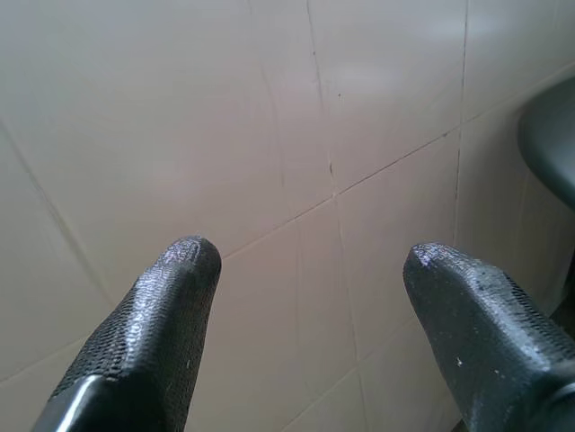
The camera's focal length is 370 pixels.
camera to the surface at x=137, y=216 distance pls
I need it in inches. The camera is 9.2 inches from the surface at x=137, y=216.
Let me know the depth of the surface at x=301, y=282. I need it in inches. Close to 13.9 inches.
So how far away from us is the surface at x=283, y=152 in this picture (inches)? Maybe 11.1 inches.
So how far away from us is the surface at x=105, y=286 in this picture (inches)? Depth: 9.4 inches.
